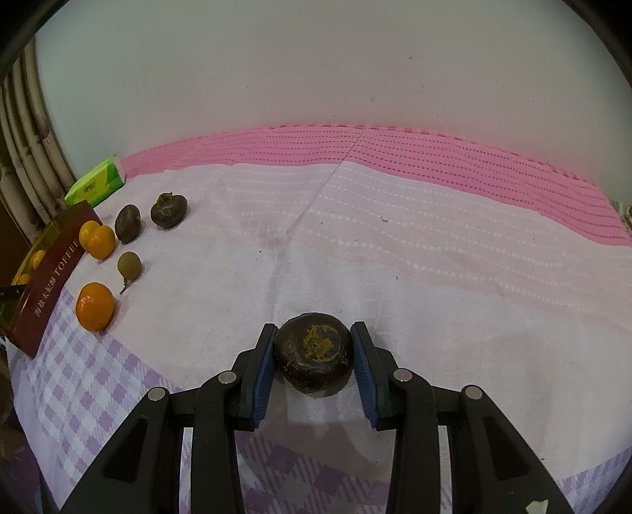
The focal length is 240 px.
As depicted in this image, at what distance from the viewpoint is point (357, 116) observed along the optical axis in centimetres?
32.5

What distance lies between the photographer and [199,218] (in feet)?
0.710

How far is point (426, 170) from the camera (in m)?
0.229

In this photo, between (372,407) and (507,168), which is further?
(507,168)

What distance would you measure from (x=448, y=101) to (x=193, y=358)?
417 millimetres

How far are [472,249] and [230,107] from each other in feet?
1.477

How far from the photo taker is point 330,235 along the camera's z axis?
0.564 ft

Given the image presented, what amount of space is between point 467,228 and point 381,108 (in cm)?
24.9

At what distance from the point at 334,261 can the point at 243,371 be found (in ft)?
0.313

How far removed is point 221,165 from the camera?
29.3 cm

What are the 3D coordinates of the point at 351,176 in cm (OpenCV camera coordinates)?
(3.6, -8.7, 21.9)

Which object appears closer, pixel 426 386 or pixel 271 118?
pixel 426 386

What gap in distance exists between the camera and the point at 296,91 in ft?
1.045

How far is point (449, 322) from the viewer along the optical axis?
0.399ft

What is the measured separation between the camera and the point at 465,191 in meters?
0.202

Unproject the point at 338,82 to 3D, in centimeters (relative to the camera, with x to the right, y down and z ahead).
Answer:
(3.8, -28.1, 29.0)

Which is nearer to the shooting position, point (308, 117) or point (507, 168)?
point (507, 168)
